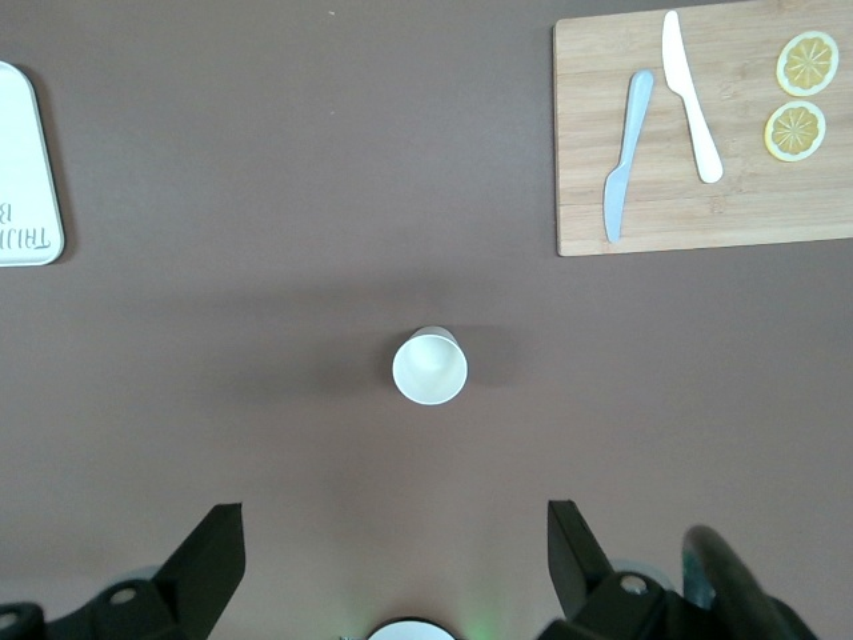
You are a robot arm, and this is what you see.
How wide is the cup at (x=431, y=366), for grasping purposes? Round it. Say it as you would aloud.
eight centimetres
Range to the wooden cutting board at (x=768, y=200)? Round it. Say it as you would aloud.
fifty-four centimetres
